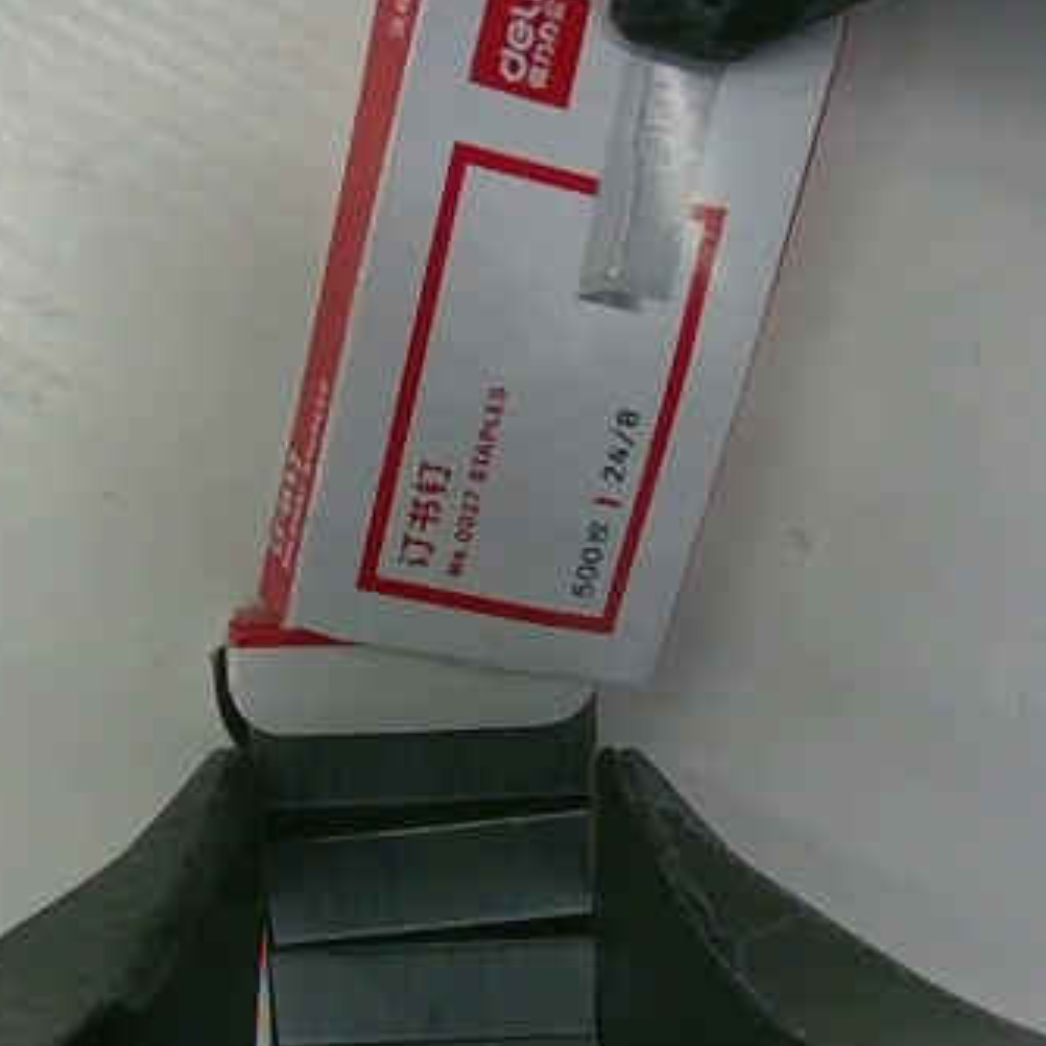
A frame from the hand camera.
(1) Jaw opening for the box at pixel [568, 170]?
Solution: Best guess: 4.1 cm.
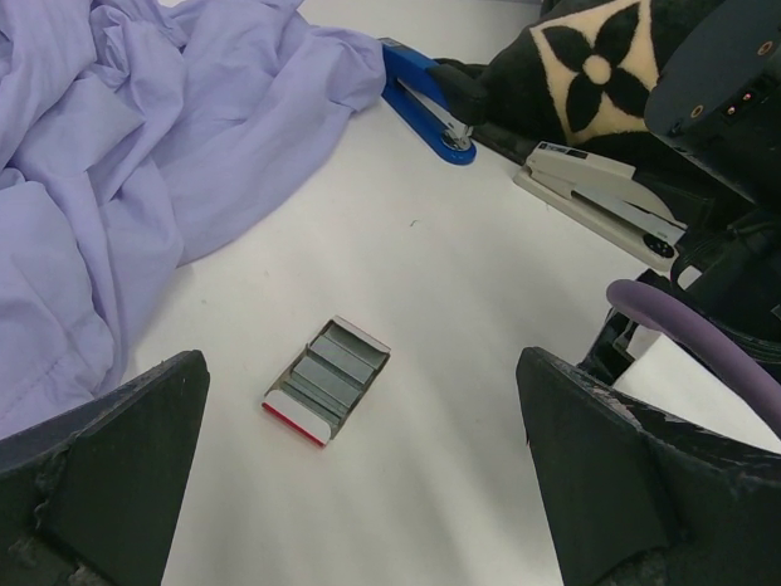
(2) Jaw opening for the blue stapler at pixel [437, 97]?
Solution: Best guess: 6.3 cm.
